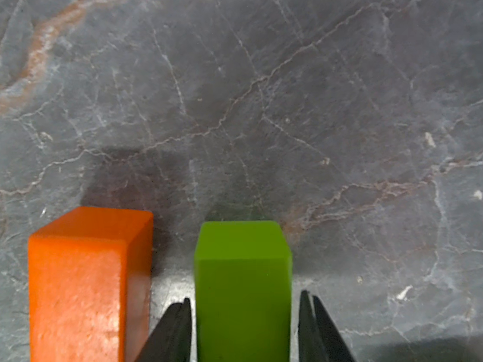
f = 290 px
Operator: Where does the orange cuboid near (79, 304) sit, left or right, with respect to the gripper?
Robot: left
